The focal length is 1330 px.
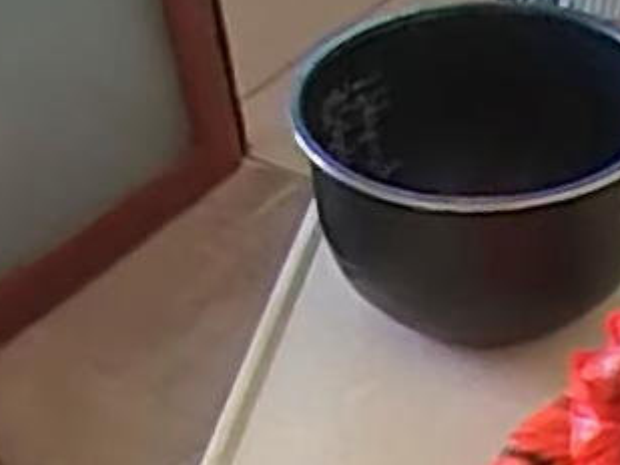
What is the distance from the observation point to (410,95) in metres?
0.902

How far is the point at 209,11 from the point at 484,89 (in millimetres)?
1623

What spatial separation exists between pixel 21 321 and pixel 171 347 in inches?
16.15

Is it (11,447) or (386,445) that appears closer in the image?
(386,445)

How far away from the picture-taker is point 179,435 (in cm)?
188.2

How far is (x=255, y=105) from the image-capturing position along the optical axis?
2.492 meters

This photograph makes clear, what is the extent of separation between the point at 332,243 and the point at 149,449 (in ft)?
3.586

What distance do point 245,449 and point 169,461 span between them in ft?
3.686

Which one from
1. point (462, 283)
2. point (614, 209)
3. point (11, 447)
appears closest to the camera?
point (614, 209)

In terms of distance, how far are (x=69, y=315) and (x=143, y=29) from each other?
61.4 cm

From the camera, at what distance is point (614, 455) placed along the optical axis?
64.9 centimetres

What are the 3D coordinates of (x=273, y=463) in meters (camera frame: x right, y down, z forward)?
(-0.021, 0.132, 0.759)

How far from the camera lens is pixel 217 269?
2105 millimetres

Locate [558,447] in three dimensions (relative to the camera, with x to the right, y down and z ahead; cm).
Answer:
(12.8, 11.2, 67.4)

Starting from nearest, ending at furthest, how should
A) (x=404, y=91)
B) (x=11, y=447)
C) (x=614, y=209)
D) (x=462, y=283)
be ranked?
1. (x=614, y=209)
2. (x=462, y=283)
3. (x=404, y=91)
4. (x=11, y=447)

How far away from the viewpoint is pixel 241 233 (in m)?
2.144

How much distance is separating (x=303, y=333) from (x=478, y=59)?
219mm

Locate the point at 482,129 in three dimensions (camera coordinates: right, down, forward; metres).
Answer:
(0.115, -0.069, 0.886)

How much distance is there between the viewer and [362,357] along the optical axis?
2.670ft

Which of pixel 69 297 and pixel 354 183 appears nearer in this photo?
pixel 354 183

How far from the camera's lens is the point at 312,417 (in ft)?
2.551

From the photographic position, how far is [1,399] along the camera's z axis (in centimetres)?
208.9

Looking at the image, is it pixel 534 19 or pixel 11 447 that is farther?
pixel 11 447
